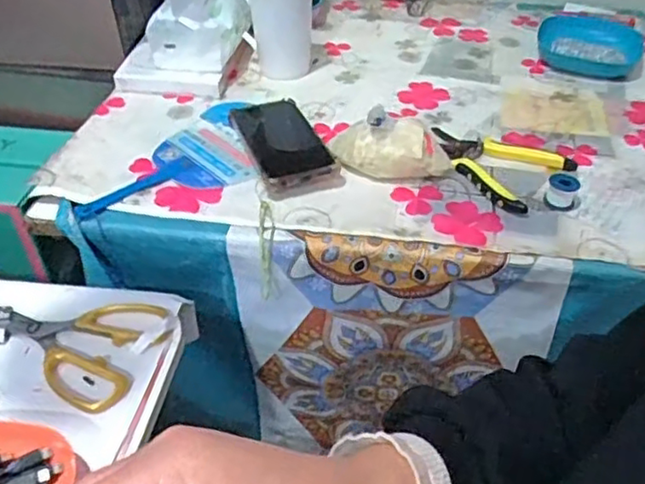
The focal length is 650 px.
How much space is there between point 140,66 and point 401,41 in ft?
1.197

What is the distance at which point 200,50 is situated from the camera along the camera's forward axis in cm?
77.7

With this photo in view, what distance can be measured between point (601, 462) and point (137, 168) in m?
0.548

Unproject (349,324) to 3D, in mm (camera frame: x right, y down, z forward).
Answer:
(29, 85, 670)

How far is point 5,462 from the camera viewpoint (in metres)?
0.454

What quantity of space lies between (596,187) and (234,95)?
437mm

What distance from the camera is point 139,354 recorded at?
53.1cm

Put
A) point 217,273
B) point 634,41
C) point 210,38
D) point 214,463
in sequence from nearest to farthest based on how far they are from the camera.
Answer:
point 214,463 < point 217,273 < point 210,38 < point 634,41

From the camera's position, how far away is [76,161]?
694 mm

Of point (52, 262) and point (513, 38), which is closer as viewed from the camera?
point (52, 262)

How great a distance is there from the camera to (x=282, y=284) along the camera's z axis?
640 millimetres

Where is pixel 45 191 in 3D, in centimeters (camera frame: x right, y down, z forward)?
(-26.9, -4.9, 64.7)

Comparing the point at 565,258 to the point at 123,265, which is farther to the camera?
the point at 123,265

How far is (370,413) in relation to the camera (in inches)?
30.26

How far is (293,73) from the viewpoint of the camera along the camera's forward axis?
859mm

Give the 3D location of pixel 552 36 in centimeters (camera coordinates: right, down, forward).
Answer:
(32.5, -29.1, 89.6)

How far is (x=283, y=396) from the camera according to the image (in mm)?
787

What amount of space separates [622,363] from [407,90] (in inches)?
21.96

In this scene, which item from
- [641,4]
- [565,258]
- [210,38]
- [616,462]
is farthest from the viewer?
[641,4]

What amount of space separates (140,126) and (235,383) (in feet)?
1.044

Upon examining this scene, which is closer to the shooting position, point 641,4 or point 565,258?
point 565,258

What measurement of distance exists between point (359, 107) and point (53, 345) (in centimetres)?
43.4

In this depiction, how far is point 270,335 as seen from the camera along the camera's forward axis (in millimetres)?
700
